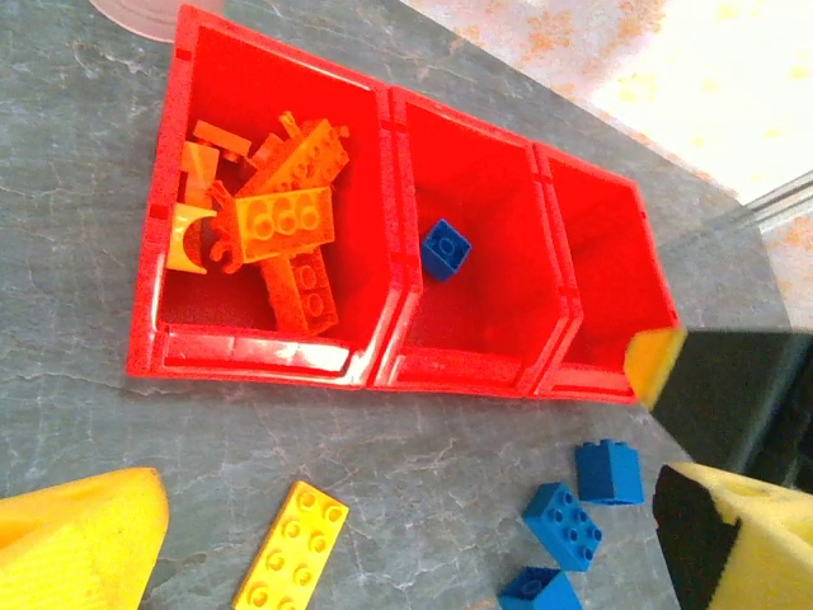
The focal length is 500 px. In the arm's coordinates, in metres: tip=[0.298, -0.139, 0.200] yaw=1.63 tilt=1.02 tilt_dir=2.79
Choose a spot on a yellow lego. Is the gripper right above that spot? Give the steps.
Yellow lego: at (281, 581)
Where the gripper would land: (199, 525)
Offset right in the picture ≈ 0.041 m
Offset up in the picture ≈ -0.024 m
Picture right, in the arm's axes = (cos(yaw), sin(yaw)) = (cos(1.63), sin(1.63)) = (-0.059, 0.998)
Picture up, in the arm's axes = (-sin(yaw), cos(yaw)) = (-0.998, -0.059)
Move = offset right × picture right + offset up × picture up = 0.041 × (-0.059, 0.998) + (-0.024) × (-0.998, -0.059) = (0.022, 0.042) m
New position = tip + move = (0.298, -0.139) + (0.022, 0.042) = (0.320, -0.097) m
Distance to move = √(0.022² + 0.042²) = 0.047 m
Lined up (within 0.02 m)? 0.047 ≥ 0.02, so no
